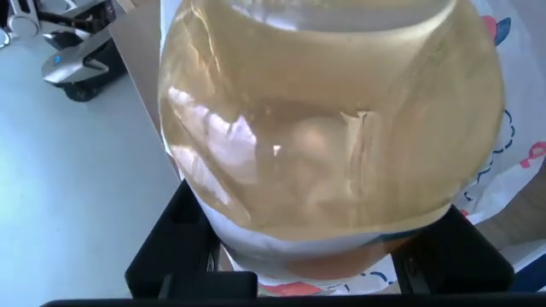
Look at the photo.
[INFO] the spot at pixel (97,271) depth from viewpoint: 1.06 m.
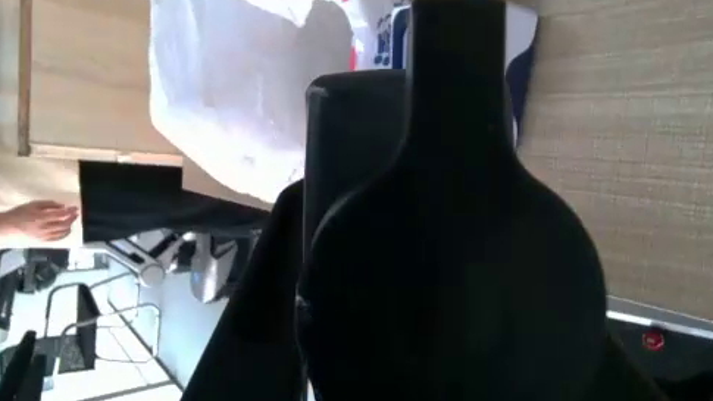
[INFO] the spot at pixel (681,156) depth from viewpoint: 0.30 m.
